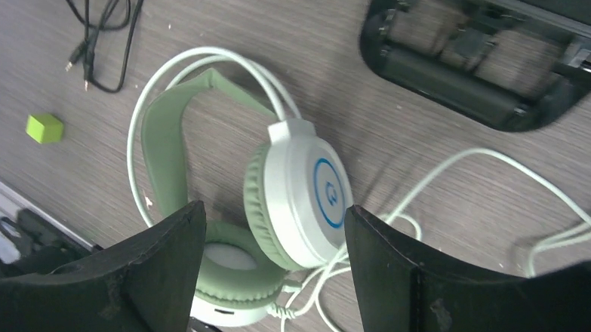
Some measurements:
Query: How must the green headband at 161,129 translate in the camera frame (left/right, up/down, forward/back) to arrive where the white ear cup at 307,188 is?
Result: Right by 12.7 centimetres / down by 4.9 centimetres / back by 9.4 centimetres.
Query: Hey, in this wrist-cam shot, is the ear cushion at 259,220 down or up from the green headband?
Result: Down.
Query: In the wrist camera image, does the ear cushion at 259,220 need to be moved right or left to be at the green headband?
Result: Left.
